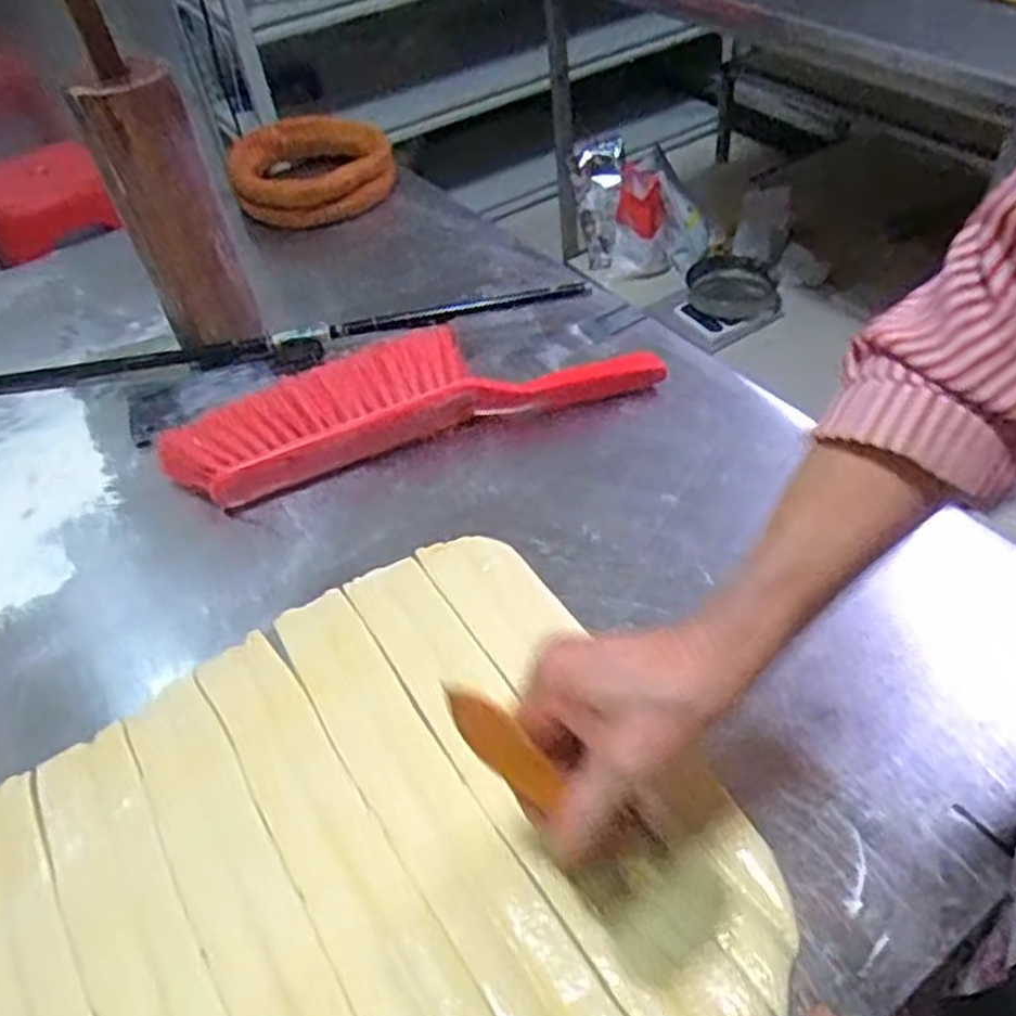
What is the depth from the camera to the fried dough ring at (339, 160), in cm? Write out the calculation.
Edge pixels: (226, 172), (398, 172)
Real size across the line of sight ≈ 19.5 cm
Apparent size = 398 − 226 = 172 px
Focal length ≈ 860 px
Distance from the camera = focal length × real size ÷ apparent size = 860 × 19.5 ÷ 172 = 97.5 cm
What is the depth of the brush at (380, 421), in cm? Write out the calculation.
Edge pixels: (185, 486), (652, 353)
Real size across the line of sight ≈ 38.8 cm
Apparent size = √((652 − 185)² + (486 − 353)²) = 486 px
Distance from the camera = focal length × real size ÷ apparent size = 860 × 38.8 ÷ 486 = 68.7 cm
